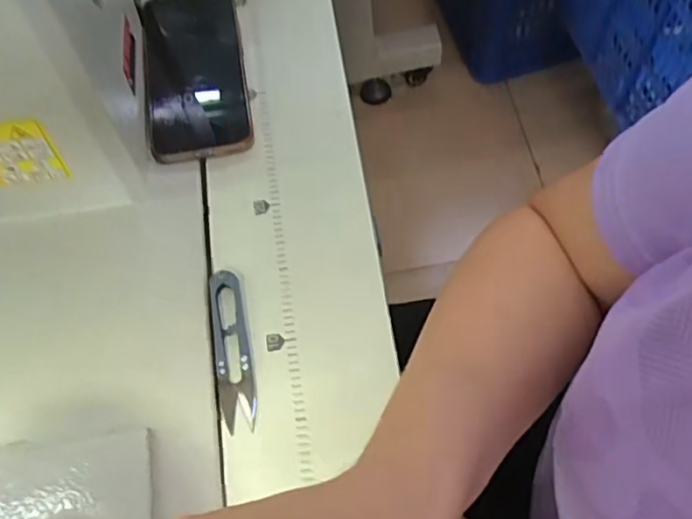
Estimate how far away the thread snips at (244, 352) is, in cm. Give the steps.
Edges: (214, 272), (233, 433)
Actual size ~ 10.3 cm
Size in pixels = sqrt((233 - 214)**2 + (433 - 272)**2) = 162 px
Focal length ~ 620 px
Distance = focal length * actual size / size in pixels = 620 * 10.3 / 162 = 39.4 cm
